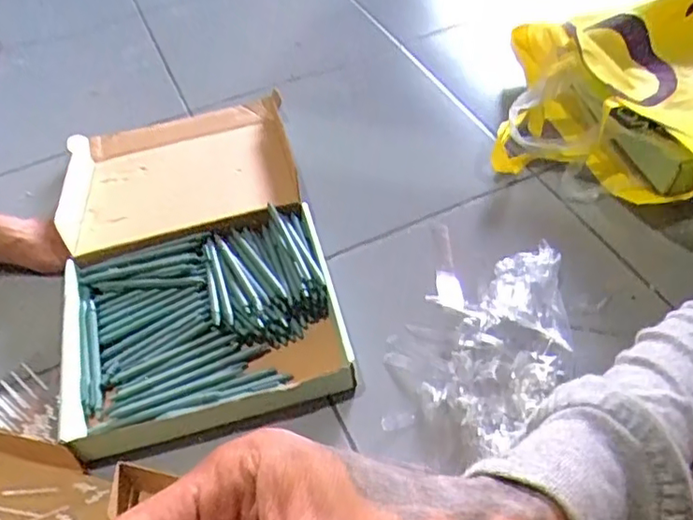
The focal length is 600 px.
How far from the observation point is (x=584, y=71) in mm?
652

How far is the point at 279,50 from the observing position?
84.5 centimetres

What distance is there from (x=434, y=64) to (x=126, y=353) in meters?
0.510

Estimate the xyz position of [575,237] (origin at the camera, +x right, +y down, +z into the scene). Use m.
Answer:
(0.270, -0.027, 0.707)

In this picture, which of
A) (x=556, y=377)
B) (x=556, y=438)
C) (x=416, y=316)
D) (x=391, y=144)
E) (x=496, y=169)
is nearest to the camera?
(x=556, y=438)

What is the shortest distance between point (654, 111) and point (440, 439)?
18.02 inches

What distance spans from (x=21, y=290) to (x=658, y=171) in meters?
0.786

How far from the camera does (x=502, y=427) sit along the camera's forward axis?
0.592m

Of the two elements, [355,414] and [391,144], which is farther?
[391,144]

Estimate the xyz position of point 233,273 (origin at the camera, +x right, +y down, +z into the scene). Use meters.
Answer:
(-0.133, 0.016, 0.706)

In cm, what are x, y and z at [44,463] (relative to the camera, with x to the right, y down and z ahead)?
(-31.0, 20.8, 61.6)

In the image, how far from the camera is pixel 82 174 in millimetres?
884

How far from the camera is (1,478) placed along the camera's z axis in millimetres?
612

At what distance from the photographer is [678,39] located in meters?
0.752

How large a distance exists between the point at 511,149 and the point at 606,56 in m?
0.154

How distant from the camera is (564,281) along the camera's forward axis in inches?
25.79

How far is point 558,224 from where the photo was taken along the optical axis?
27.85 inches

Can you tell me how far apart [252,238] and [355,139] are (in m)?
0.317

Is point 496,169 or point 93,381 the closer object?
point 93,381

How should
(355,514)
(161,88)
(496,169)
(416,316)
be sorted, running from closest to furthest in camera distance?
1. (355,514)
2. (416,316)
3. (496,169)
4. (161,88)

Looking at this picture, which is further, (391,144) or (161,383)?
(391,144)

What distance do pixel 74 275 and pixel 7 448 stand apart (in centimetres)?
20.4

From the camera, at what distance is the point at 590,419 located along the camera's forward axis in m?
0.203
